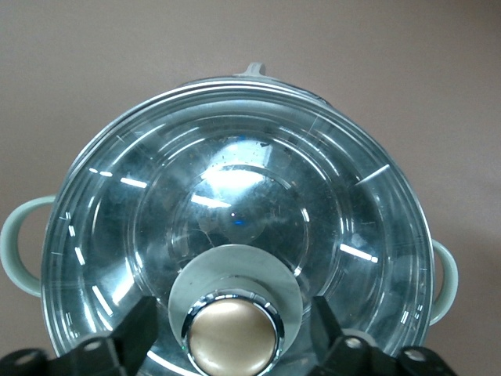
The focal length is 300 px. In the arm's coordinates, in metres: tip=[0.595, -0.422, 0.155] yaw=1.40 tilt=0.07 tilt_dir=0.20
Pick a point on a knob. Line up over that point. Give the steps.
Knob: pixel (233, 336)
Spot straight below the gripper: (233, 306)
Gap right in the picture ~ 0.001 m
Gap up in the picture ~ 0.004 m
Picture right, in the arm's axes = (cos(yaw), sin(yaw)) = (cos(1.40), sin(1.40)) = (0.170, 0.985)
Picture up, in the arm's axes = (-sin(yaw), cos(yaw)) = (-0.985, 0.170)
Move = gap right * picture right + gap up * picture up = 0.001 * (0.170, 0.985) + 0.004 * (-0.985, 0.170) = (-0.004, 0.002) m
Target = tip + move = (0.595, -0.422) + (-0.004, 0.002) = (0.591, -0.420) m
Length of the move = sqrt((-0.004)**2 + 0.002**2) = 0.004 m
Lined up to begin with (within 0.02 m)? 0.004 < 0.02, so yes
